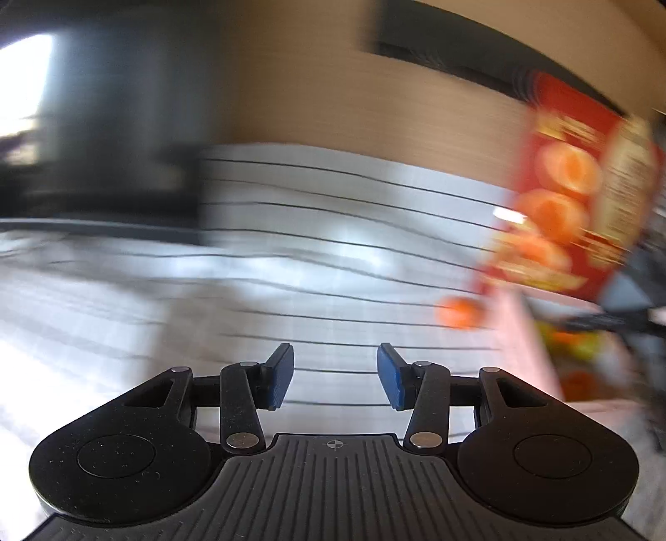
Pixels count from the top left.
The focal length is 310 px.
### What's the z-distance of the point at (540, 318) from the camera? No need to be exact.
39 centimetres

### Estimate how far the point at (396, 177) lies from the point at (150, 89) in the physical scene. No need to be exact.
33 centimetres

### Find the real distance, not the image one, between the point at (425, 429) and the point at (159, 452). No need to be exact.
6 centimetres

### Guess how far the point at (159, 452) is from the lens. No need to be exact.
5 centimetres

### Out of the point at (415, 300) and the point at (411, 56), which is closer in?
The point at (411, 56)

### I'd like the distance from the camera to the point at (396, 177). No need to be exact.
41 centimetres

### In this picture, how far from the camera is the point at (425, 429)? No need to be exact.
6 centimetres

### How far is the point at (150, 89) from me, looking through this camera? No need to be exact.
22 centimetres

